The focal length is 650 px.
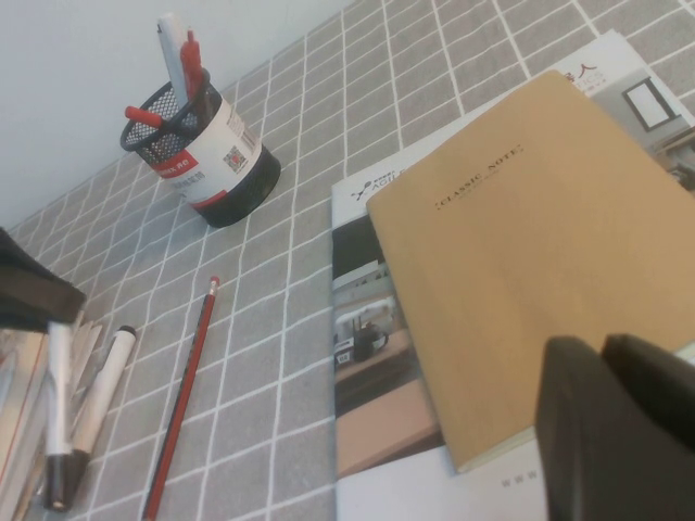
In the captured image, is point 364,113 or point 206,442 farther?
point 364,113

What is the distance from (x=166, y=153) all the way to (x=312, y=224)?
0.408ft

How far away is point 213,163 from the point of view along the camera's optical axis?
1.678 feet

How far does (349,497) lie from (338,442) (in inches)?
1.23

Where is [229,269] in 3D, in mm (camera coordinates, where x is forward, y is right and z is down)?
(512, -85, 1)

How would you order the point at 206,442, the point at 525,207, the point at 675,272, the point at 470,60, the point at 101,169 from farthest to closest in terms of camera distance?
the point at 101,169 > the point at 470,60 > the point at 206,442 > the point at 525,207 > the point at 675,272

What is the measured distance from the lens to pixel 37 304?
399 mm

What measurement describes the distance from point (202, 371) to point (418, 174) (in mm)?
197

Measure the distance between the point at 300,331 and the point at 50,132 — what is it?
21.38 inches

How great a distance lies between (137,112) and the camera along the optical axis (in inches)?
19.36

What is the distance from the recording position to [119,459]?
43.5 cm

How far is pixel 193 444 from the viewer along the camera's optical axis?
40.4cm

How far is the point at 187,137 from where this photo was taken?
1.620ft

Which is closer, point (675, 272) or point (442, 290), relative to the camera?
point (675, 272)

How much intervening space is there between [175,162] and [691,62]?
1.151ft

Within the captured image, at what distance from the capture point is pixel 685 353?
0.814ft

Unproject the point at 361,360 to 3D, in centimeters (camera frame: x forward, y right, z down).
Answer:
(35.6, 1.2, 5.1)

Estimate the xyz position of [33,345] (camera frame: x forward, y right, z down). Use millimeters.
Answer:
(554, -256, 65)

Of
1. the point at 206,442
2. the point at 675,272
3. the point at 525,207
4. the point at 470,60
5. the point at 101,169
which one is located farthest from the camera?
the point at 101,169

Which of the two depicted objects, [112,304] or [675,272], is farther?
[112,304]

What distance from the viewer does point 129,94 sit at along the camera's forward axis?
76.1 centimetres

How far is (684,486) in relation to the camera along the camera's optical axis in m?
0.069

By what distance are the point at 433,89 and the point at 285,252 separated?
173 mm
